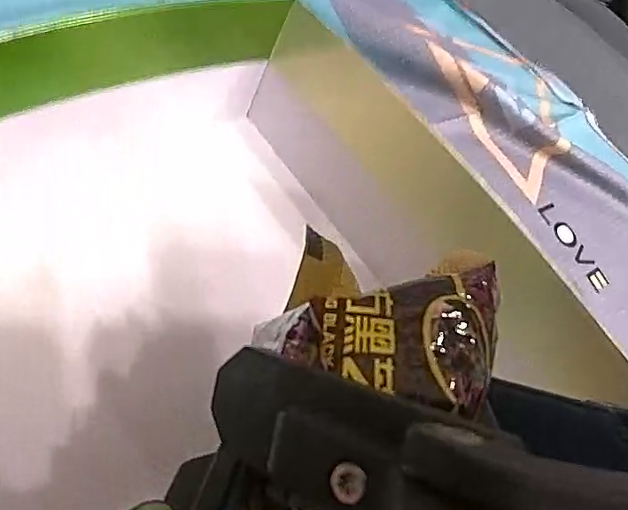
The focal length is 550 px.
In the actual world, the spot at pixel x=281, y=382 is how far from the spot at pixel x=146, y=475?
Somewhere around 97 mm.
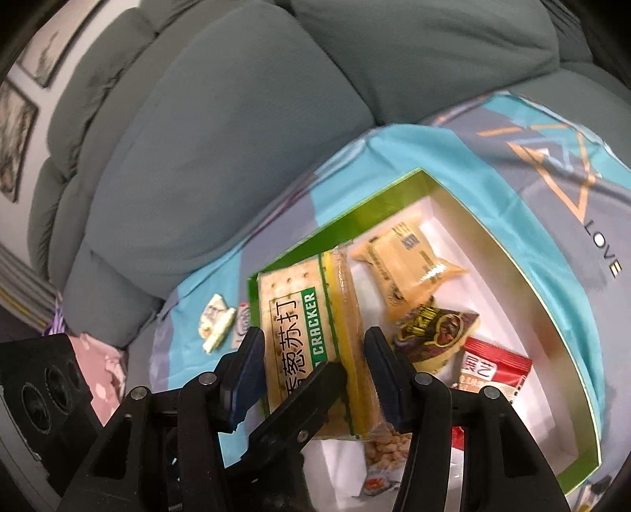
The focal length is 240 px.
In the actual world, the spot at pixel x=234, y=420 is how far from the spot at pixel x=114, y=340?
Somewhere around 795 mm.
